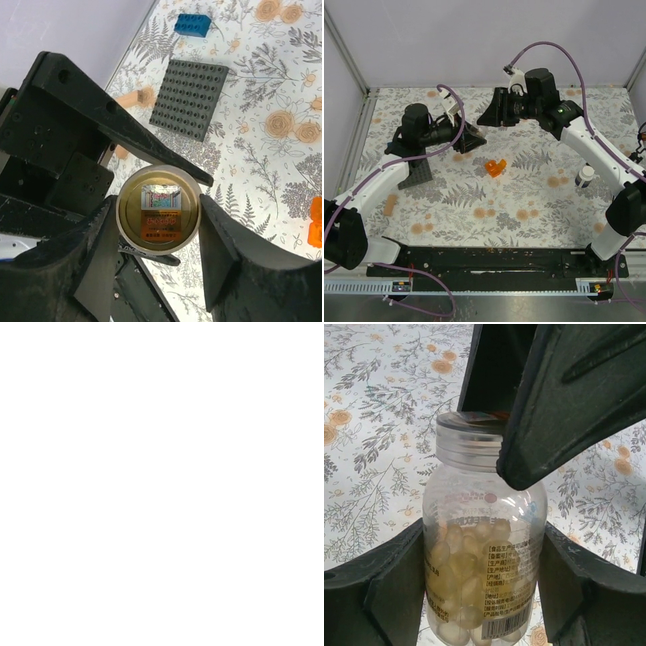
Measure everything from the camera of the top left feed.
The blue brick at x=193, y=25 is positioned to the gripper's right.
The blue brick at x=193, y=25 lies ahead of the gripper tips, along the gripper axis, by 43 centimetres.
